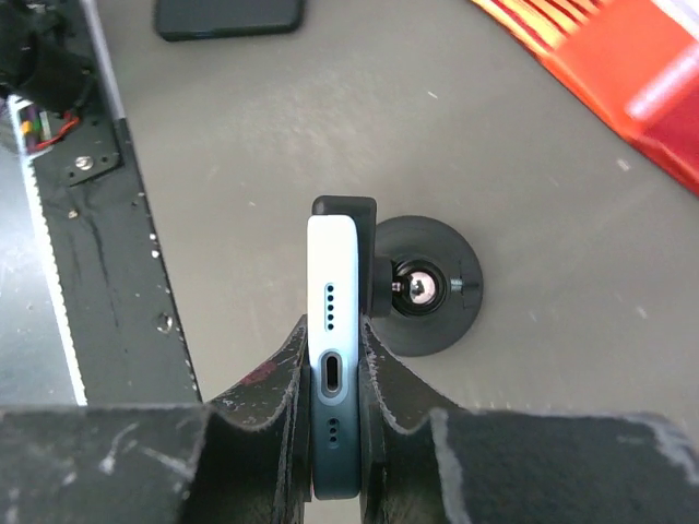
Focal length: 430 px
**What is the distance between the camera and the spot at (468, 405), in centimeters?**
34.3cm

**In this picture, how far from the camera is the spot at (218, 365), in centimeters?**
39.2cm

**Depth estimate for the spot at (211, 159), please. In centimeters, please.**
40.4cm

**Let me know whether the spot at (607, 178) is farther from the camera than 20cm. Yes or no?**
Yes

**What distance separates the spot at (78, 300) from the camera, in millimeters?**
420mm

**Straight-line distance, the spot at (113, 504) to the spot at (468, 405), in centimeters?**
34.6cm

